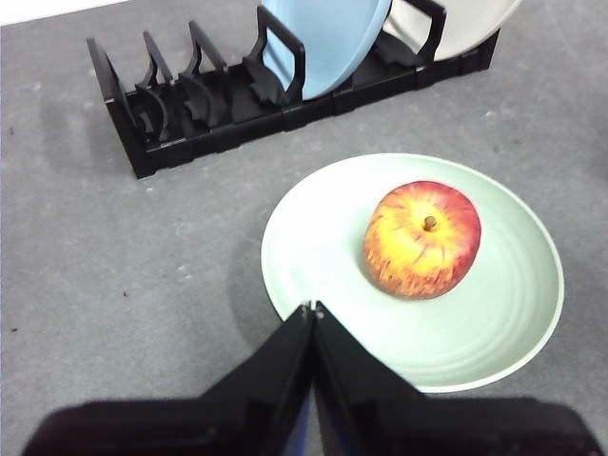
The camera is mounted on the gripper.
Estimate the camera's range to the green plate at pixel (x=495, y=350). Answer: Roughly 26.0cm
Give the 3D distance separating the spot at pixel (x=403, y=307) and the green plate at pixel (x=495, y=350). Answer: Roughly 6.0cm
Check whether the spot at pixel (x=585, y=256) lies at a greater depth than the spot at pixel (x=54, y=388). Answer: Yep
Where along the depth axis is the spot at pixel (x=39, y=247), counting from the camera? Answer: Roughly 34.2cm
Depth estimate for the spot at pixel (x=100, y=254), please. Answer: Roughly 33.6cm
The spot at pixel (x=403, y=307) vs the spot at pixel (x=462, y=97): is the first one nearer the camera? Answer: Yep
